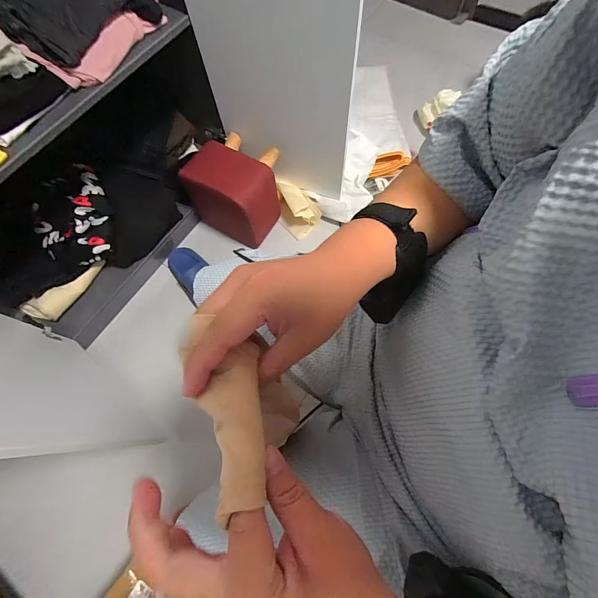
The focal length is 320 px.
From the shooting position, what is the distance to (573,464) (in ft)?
0.54

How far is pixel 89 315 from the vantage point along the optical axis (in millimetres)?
1070

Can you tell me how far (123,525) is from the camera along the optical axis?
0.96 meters

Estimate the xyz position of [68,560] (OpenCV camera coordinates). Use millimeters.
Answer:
(-630, 714, 884)

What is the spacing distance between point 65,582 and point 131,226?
0.99m

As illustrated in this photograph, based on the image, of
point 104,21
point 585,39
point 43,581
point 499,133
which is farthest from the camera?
point 43,581

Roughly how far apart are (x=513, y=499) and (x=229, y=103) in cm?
108.4

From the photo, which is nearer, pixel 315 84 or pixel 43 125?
pixel 43 125

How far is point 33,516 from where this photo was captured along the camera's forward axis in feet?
3.05

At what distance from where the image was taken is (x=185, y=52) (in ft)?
3.21

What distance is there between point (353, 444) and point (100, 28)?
961mm

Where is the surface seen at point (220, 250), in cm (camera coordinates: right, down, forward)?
(-28.0, -17.4, 115.9)

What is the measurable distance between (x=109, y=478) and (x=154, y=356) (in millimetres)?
436

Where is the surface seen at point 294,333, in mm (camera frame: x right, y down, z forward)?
(-3, 24, 219)

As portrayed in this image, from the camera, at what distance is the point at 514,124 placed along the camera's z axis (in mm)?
211

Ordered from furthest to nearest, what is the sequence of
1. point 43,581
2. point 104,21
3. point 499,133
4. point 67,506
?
point 67,506 → point 43,581 → point 104,21 → point 499,133

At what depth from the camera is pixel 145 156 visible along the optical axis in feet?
3.58

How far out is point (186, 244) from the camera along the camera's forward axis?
1.18 metres

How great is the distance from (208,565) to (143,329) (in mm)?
1009

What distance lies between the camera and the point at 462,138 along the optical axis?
270 mm

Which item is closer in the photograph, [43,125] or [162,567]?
[162,567]

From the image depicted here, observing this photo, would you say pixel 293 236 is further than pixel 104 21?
Yes

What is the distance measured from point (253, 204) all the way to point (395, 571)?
88.9 centimetres
